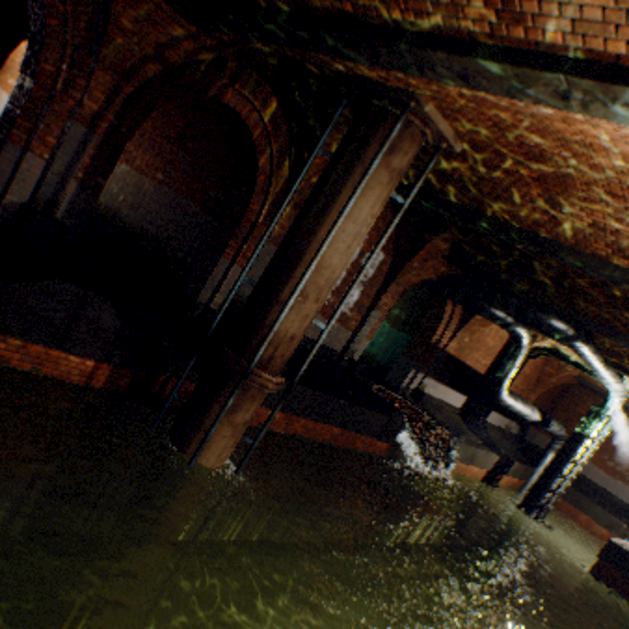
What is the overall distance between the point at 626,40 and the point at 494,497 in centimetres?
2404

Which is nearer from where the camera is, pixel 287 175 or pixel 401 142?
pixel 401 142

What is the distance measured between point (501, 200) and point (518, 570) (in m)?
24.5

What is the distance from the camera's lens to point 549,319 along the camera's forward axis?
16.4 m

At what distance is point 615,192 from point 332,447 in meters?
9.27

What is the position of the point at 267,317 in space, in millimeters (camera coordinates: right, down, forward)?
(-735, 74, 8640)

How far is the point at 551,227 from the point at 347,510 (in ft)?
35.3

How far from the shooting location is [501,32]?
5137mm

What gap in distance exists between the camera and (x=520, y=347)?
751 inches

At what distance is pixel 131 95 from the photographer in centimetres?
979

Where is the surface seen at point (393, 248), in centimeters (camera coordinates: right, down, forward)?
(203, -171, 1681)

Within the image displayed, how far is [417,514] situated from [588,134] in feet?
55.7

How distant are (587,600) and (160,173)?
18.0 m

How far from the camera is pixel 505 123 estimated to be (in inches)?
297

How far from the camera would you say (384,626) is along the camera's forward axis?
54.4ft

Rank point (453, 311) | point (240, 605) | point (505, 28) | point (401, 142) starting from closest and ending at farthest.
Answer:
1. point (505, 28)
2. point (401, 142)
3. point (240, 605)
4. point (453, 311)

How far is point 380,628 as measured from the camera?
53.6ft

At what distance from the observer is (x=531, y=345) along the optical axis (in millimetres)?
23889

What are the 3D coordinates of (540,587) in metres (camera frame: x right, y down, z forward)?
(10.29, 12.76, 28.16)

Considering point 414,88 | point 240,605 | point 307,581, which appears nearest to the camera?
point 414,88

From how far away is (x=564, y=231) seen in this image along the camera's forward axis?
9.34 meters

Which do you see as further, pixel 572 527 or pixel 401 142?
pixel 572 527
